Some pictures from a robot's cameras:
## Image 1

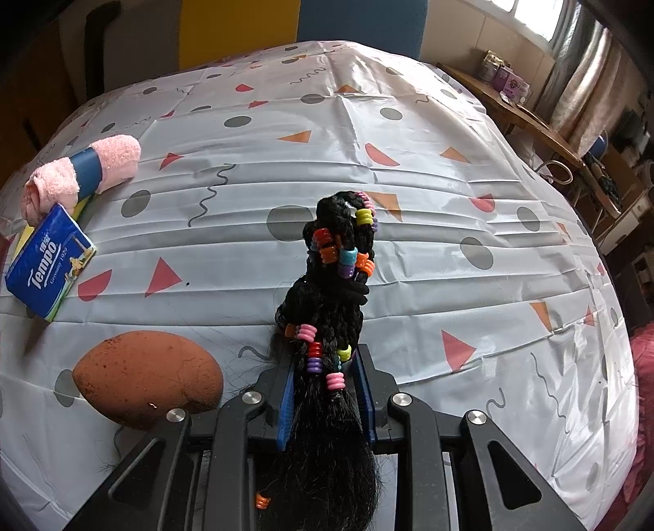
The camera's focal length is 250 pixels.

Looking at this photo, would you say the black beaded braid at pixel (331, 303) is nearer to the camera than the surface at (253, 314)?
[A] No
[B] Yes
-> B
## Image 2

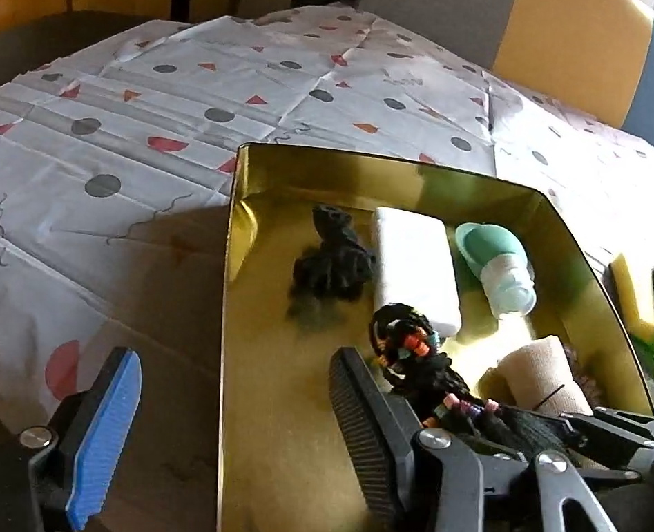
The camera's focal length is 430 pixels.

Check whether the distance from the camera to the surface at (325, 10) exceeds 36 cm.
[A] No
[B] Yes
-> B
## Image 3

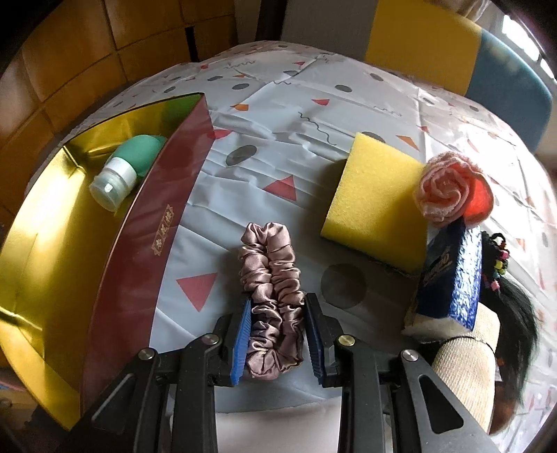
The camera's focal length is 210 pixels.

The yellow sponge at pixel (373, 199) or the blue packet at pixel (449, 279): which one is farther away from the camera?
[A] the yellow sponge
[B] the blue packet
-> A
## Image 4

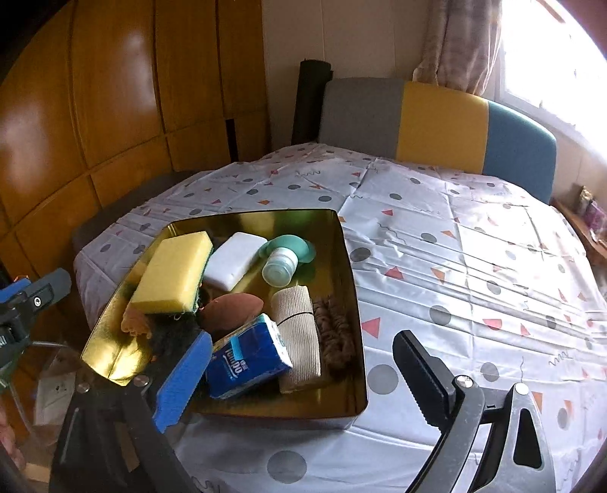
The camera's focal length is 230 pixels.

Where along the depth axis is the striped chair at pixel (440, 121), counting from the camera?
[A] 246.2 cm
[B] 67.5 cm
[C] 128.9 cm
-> B
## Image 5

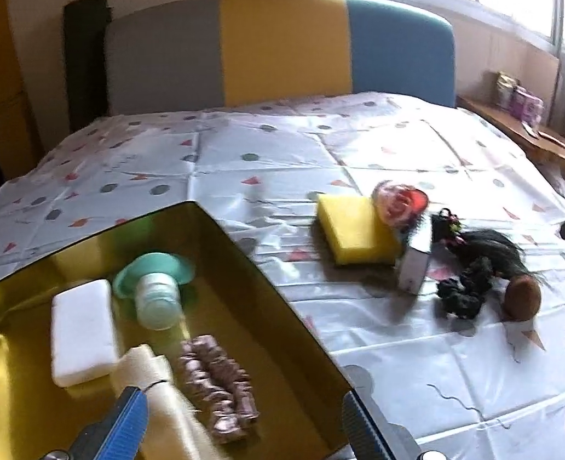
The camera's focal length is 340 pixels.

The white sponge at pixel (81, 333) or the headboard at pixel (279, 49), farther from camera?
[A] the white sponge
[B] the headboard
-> B
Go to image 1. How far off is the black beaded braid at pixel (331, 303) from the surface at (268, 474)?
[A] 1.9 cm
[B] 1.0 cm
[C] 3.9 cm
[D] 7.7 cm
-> D
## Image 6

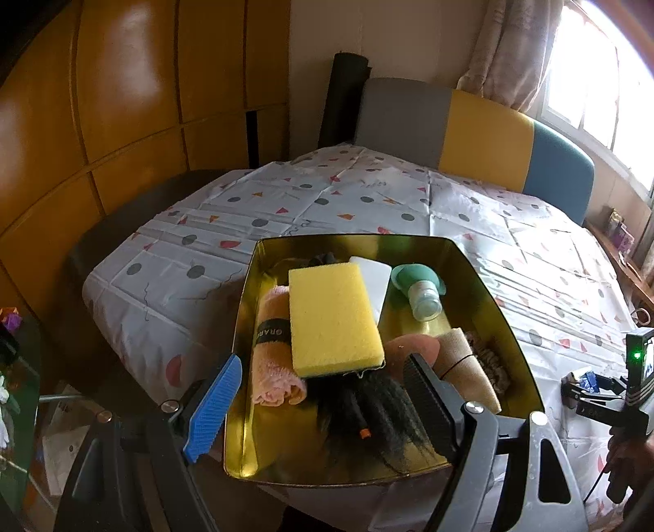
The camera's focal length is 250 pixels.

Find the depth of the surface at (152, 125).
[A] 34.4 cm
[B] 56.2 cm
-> B
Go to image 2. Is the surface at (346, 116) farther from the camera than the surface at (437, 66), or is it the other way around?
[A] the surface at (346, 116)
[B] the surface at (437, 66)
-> B
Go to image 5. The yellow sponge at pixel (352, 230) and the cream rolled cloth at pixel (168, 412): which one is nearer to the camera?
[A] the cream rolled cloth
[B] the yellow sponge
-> A
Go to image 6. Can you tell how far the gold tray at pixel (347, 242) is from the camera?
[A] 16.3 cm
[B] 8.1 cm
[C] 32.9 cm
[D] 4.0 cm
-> C
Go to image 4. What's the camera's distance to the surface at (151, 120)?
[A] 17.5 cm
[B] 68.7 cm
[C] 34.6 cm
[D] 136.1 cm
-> B
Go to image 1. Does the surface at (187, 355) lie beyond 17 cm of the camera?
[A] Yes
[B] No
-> B
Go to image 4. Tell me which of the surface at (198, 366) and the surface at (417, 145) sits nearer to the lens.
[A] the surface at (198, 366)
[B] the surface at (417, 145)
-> A
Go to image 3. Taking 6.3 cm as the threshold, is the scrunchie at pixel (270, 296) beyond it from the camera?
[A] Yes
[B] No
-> A
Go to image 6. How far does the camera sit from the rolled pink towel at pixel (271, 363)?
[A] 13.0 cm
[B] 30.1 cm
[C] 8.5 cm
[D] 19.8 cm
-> D
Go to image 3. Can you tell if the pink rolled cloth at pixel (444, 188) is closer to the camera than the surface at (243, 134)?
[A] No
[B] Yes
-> B
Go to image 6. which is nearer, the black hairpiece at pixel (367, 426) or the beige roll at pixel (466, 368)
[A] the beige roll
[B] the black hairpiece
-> B
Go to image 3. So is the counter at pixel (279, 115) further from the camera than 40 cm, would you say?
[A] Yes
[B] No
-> B
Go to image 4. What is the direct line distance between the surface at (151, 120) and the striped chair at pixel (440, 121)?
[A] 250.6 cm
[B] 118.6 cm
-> B
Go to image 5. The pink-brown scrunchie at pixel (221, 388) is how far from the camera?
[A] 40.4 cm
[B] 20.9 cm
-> B
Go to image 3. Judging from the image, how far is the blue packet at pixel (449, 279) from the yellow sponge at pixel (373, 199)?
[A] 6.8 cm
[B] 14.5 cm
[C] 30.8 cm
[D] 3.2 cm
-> A
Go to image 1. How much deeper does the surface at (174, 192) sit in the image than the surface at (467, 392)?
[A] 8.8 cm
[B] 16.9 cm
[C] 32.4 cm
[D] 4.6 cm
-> D
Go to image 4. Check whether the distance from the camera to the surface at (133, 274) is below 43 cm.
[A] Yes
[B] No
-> A
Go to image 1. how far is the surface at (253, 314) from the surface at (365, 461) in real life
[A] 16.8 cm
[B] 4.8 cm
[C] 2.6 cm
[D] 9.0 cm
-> D
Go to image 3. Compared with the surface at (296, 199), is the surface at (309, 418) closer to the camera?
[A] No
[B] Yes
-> B
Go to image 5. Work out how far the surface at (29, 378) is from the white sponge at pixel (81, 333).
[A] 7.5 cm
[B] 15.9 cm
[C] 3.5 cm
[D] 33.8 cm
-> A
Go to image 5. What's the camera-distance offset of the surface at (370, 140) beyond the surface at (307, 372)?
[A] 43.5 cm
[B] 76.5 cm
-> A
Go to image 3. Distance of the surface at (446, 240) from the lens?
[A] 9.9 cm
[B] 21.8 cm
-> A
